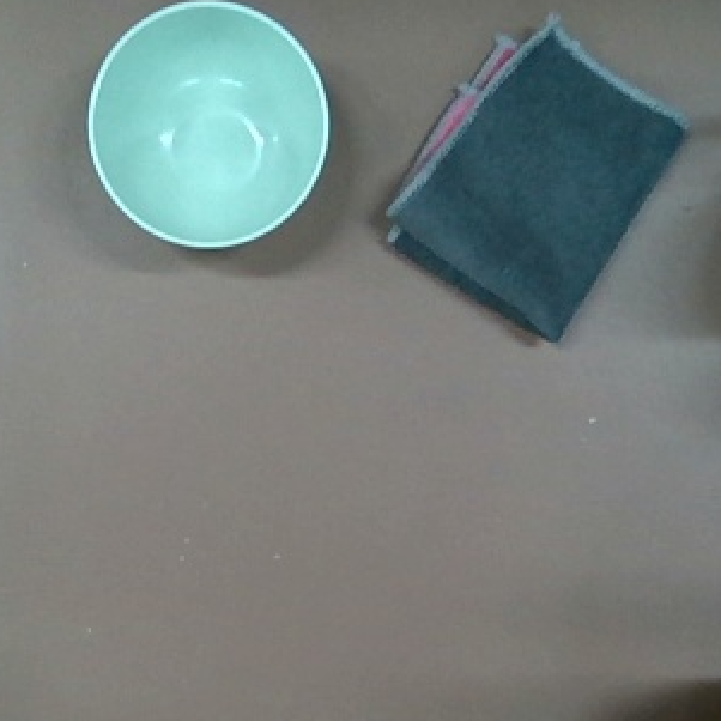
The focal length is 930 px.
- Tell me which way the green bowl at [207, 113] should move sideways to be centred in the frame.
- Right
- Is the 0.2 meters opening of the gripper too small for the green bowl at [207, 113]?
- Nope
